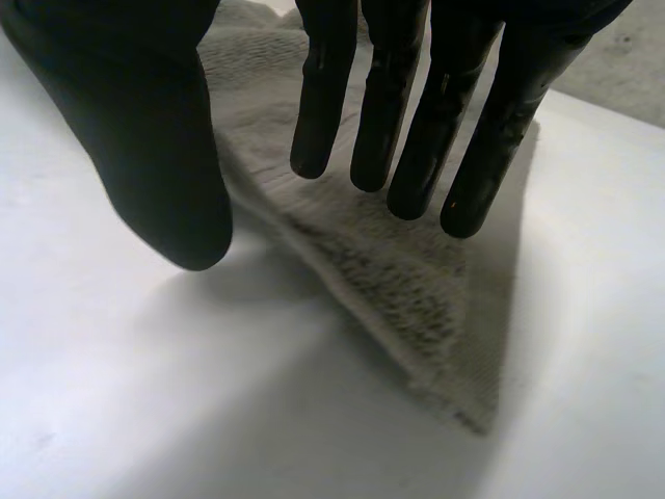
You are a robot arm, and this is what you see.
Depth estimate for the point at (590, 55), please. (Unit: metres) A rough figure will do. Reply in plain English. Answer: Around 0.52 metres.
Depth of the point at (596, 83) from the viewer (metres)? A rough figure will do. Reply in plain English. Answer: Roughly 0.52 metres.
